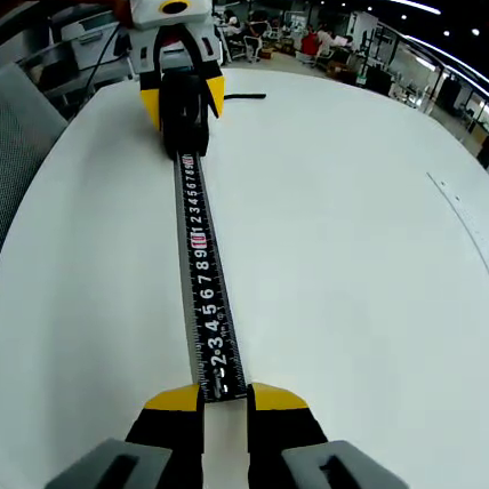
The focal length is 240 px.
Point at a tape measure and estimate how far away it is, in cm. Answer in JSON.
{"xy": [209, 326], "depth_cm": 13.2}
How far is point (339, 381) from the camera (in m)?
0.13
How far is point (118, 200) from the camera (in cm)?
19.4
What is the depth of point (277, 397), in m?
0.09
